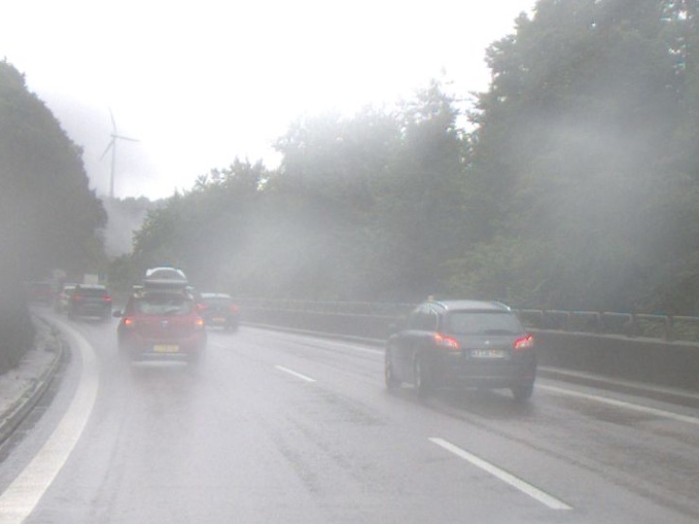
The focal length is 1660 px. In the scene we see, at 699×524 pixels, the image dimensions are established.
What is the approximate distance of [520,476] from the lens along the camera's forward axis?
47.4 feet

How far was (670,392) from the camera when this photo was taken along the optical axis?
25.6 m

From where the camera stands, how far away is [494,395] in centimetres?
2419

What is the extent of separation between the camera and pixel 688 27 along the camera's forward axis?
6207 cm

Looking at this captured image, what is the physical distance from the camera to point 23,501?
12.2 m

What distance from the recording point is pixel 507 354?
2412 cm
